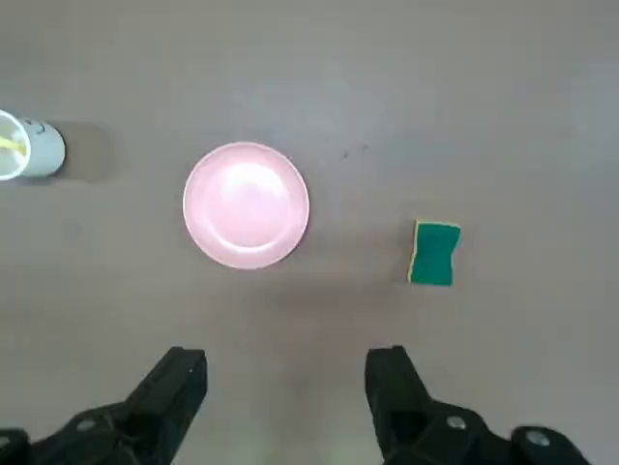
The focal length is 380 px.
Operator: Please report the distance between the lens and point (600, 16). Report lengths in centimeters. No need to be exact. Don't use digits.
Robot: fifty-six centimetres
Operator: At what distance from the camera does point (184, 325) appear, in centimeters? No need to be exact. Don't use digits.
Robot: sixty-four centimetres
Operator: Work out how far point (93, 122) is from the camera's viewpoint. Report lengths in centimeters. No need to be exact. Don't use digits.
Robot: fifty-nine centimetres
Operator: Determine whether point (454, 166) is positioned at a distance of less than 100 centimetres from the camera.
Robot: yes
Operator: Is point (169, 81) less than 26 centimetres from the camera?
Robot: no
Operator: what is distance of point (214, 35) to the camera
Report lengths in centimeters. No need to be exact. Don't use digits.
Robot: fifty-seven centimetres
